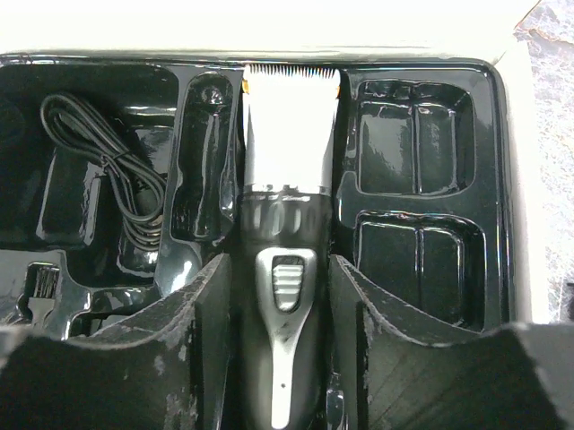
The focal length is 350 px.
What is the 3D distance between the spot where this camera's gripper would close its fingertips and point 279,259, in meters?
0.003

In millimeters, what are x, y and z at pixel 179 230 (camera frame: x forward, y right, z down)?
(161, -48, 7)

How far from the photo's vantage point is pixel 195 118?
0.560ft

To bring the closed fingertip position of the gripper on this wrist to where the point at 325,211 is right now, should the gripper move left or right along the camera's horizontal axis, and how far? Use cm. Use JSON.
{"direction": "right", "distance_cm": 2.0}

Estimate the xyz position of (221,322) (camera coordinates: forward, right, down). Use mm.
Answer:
(123, -22, 37)

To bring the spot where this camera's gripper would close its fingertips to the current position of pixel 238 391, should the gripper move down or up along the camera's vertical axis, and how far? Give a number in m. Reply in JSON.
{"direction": "down", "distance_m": 0.056}

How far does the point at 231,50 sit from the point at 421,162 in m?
0.106

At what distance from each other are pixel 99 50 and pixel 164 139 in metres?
0.055

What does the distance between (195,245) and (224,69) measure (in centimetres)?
8.6

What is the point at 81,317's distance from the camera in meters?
0.156

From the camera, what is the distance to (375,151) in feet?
0.545

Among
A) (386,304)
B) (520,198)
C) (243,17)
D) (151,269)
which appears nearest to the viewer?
(386,304)

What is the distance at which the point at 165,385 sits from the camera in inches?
2.53

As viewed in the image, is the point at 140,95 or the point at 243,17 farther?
the point at 140,95

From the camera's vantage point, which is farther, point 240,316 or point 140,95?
point 140,95

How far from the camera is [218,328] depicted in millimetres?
116

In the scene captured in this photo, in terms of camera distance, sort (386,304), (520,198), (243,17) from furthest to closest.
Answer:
1. (243,17)
2. (520,198)
3. (386,304)

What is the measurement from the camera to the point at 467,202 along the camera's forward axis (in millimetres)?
148

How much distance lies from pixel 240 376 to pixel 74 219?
136mm

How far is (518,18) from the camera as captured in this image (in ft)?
0.487

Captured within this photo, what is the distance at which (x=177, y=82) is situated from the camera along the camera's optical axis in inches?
6.93

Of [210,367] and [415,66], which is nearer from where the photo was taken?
[210,367]

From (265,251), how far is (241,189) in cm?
3.2

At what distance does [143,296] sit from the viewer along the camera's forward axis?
0.160 metres

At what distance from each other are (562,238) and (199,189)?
0.197 meters

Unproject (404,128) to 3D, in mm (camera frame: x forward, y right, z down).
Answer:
(167, 57, -42)

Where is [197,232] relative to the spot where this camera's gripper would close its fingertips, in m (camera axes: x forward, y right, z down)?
(0.014, -0.039, -0.013)
